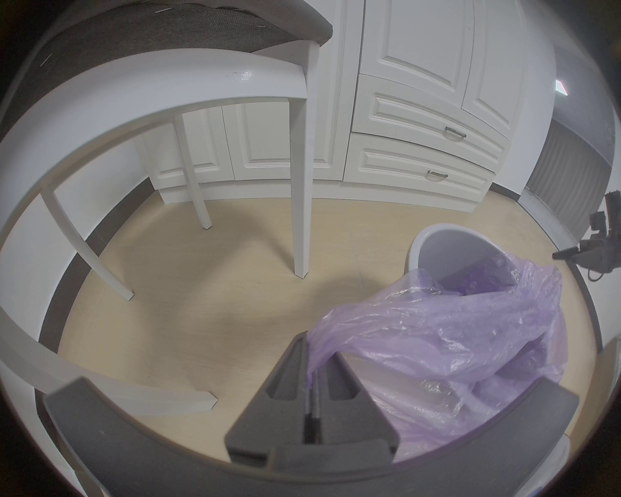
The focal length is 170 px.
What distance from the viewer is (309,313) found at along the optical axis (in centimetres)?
33.9

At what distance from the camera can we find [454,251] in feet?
0.638

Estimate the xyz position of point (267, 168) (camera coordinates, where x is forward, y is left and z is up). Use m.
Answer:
(0.542, 0.150, 0.283)

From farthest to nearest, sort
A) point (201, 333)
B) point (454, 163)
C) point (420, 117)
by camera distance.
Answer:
point (454, 163)
point (420, 117)
point (201, 333)

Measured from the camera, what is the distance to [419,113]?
389 millimetres

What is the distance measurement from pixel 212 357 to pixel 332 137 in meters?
0.659

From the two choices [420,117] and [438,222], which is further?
[438,222]

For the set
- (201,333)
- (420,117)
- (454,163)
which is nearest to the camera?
(201,333)

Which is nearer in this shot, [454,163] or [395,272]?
[395,272]

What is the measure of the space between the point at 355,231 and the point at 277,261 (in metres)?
0.264

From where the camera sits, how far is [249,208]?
0.592 m

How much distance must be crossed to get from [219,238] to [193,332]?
287 millimetres

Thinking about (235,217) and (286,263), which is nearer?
(286,263)

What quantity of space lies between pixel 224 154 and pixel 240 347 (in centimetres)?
57.7

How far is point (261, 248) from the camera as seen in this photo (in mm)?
460

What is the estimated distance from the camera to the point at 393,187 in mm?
613

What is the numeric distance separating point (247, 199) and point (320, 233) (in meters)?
0.345

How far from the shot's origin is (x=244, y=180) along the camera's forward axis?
574 mm

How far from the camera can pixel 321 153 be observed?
0.515 metres

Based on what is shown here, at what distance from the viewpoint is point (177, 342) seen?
0.267 meters

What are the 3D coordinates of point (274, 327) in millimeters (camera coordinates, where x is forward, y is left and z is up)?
(313, 72, -156)

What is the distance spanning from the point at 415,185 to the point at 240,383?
833 millimetres

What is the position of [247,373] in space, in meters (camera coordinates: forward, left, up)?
(0.249, 0.114, -0.224)
